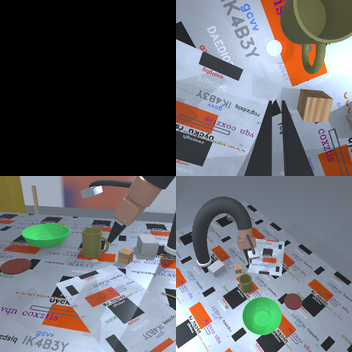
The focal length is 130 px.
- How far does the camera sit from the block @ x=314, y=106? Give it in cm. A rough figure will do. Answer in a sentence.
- The block @ x=314, y=106 sits about 20 centimeters away.
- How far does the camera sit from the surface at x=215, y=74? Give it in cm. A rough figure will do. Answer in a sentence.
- The surface at x=215, y=74 sits about 22 centimeters away.
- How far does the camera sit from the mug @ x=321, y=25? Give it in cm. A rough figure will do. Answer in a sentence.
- The mug @ x=321, y=25 sits about 20 centimeters away.
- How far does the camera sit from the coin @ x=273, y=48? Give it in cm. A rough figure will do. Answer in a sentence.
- The coin @ x=273, y=48 sits about 21 centimeters away.
